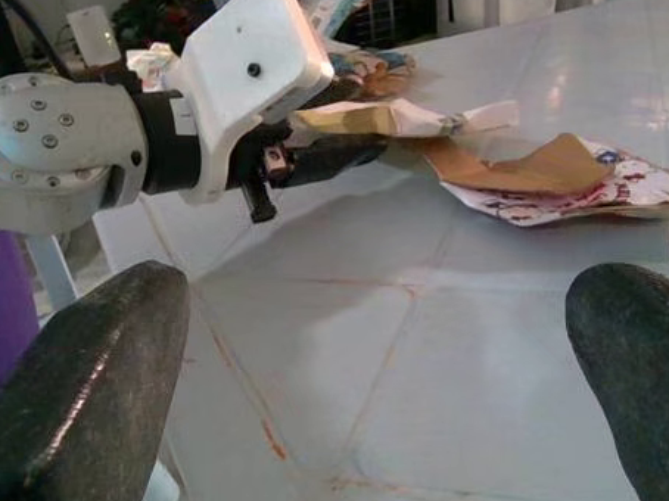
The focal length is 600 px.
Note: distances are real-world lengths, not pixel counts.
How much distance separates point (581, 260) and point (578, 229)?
0.085 feet

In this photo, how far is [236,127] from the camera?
0.26 m

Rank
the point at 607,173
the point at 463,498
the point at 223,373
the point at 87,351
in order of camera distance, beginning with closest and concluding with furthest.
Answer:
the point at 87,351, the point at 463,498, the point at 223,373, the point at 607,173

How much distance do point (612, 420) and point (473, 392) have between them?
126mm

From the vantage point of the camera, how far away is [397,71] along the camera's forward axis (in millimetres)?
535

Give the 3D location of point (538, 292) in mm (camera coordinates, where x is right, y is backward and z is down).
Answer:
(87, -257, 18)

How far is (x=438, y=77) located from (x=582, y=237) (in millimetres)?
298

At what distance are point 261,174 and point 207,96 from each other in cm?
5.6

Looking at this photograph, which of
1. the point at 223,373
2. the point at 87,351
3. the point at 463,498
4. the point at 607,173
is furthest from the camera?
the point at 607,173

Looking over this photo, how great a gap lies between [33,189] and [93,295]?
17.9 centimetres

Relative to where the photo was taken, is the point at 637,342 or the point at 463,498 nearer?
the point at 637,342

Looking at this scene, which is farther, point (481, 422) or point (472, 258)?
point (472, 258)

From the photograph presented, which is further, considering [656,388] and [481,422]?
[481,422]

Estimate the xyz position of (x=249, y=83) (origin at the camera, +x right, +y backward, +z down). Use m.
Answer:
(-0.036, -0.248, -0.070)

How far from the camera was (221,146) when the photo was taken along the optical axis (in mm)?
268

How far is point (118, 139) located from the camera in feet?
0.82

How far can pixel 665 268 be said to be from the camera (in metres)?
0.26

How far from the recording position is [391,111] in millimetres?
360

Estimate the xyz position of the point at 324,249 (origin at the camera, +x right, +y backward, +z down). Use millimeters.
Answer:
(-5, -302, 0)

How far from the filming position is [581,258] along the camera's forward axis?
10.84 inches

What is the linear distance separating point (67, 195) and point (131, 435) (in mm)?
195

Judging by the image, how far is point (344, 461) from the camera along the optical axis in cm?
19.4

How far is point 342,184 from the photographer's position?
0.36 metres
